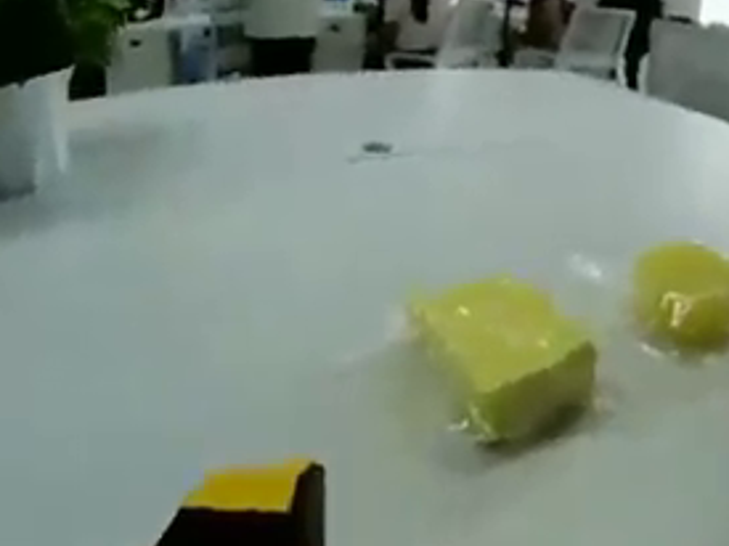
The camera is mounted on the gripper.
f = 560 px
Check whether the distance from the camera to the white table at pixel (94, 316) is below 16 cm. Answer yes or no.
no
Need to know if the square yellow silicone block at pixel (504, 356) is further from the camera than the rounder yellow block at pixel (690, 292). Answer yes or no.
no
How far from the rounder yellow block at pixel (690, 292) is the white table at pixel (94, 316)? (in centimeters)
approximately 40.6 cm
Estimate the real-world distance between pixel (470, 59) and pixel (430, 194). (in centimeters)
approximately 257.3 cm
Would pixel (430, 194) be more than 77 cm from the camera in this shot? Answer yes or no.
no
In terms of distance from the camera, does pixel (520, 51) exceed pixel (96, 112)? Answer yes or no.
yes
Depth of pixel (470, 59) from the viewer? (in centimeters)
approximately 284.5 cm
